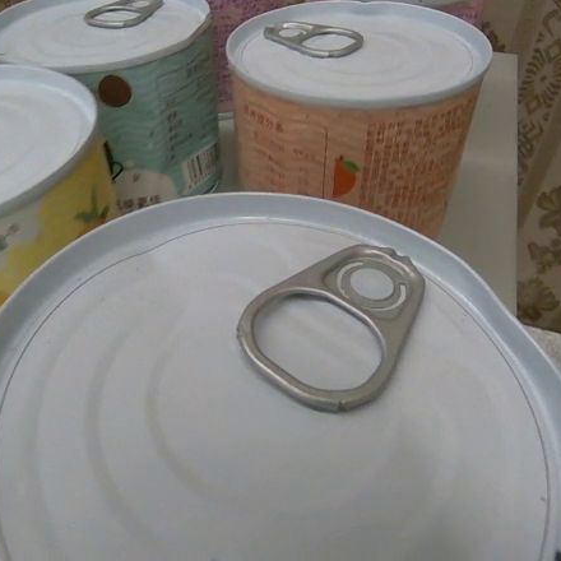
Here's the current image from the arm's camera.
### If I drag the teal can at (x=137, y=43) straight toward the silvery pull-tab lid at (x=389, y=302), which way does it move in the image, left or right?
right

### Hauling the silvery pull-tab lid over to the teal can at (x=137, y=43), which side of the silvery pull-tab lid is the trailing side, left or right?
right

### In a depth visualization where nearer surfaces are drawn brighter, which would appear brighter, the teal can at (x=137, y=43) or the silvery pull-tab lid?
the silvery pull-tab lid

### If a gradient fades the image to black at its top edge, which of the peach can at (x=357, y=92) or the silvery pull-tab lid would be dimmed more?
the peach can

